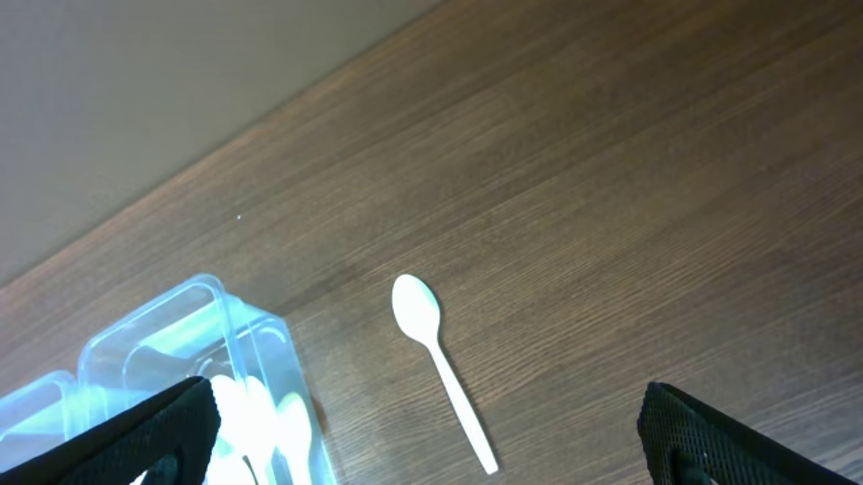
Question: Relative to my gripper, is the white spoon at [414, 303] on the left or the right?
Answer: left

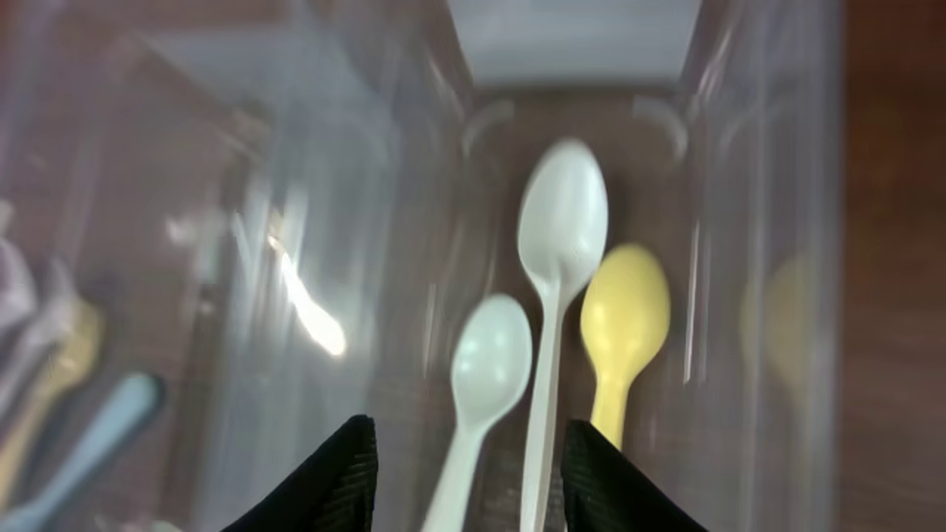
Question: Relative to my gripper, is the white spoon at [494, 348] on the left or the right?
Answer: right

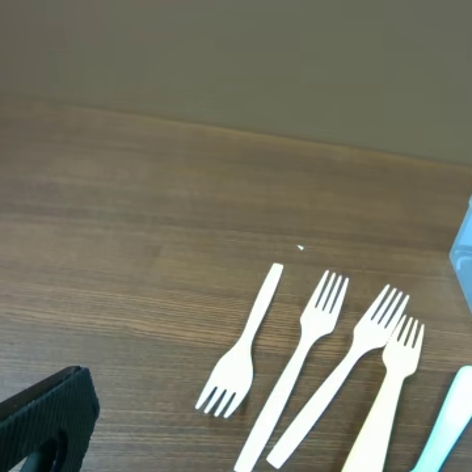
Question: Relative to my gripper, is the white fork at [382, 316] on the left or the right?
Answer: right

